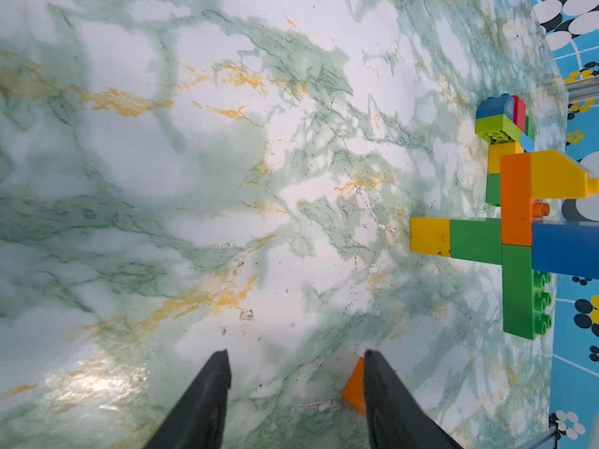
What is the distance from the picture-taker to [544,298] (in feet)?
0.732

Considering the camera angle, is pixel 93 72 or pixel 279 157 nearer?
pixel 93 72

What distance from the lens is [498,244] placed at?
0.233 meters

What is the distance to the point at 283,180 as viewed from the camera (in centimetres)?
19.4

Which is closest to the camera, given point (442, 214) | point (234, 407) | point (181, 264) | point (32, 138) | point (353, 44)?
point (32, 138)

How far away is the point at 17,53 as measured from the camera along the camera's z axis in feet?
0.360

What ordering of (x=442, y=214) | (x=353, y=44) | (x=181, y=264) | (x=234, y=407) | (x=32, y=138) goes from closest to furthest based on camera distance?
1. (x=32, y=138)
2. (x=181, y=264)
3. (x=234, y=407)
4. (x=353, y=44)
5. (x=442, y=214)

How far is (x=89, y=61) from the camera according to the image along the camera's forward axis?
0.124m

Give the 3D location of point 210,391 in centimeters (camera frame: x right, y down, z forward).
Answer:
(-2.3, 4.0, 7.7)

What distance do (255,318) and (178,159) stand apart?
102 millimetres

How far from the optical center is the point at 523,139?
40.0 cm

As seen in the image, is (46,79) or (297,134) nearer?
(46,79)

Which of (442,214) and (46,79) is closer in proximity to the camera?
(46,79)

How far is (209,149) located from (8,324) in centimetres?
11.2

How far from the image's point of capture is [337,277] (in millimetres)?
230

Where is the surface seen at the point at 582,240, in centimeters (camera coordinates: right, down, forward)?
(18.3, 0.9, 19.6)

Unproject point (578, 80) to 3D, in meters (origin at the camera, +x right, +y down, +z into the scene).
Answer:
(0.673, -0.326, 0.702)

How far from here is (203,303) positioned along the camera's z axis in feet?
0.542

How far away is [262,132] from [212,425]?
0.480 feet

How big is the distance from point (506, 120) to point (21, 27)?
44.6 centimetres

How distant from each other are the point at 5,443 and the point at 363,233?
22.7 cm

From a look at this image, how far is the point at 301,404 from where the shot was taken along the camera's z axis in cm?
21.5

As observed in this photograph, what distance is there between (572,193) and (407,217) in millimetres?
119
